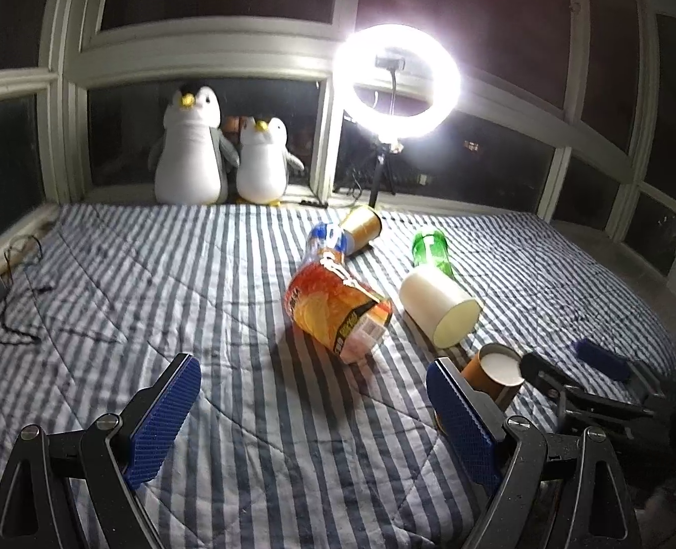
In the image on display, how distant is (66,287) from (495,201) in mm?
1198

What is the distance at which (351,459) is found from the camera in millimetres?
230

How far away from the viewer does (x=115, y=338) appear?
0.924 feet

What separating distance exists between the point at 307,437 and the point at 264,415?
44 mm

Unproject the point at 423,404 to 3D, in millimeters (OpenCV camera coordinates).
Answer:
(89, 133, 291)

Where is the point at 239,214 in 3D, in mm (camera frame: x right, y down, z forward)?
(-203, -124, 610)

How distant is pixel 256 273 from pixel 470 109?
0.762 meters

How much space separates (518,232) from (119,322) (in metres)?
0.894

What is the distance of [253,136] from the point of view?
61.2cm

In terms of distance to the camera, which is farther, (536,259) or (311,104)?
(311,104)

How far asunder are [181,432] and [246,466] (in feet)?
0.212

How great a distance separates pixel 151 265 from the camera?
41.5 cm

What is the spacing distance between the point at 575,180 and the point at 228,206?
1.289m

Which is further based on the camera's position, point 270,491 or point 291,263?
point 291,263

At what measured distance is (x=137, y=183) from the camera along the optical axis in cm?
69.5

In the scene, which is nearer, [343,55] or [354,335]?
[354,335]

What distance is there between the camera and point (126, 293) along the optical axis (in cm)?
35.1

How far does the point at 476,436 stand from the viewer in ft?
0.251

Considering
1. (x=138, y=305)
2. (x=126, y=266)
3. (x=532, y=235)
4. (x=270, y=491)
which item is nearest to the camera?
(x=270, y=491)

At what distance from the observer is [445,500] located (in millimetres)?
203

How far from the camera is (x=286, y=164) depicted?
2.221 feet

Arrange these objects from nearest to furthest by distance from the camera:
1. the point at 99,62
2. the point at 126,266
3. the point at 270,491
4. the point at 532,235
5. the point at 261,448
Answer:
1. the point at 270,491
2. the point at 261,448
3. the point at 126,266
4. the point at 99,62
5. the point at 532,235

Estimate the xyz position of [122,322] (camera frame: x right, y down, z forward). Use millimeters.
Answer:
(-257, 60, 307)
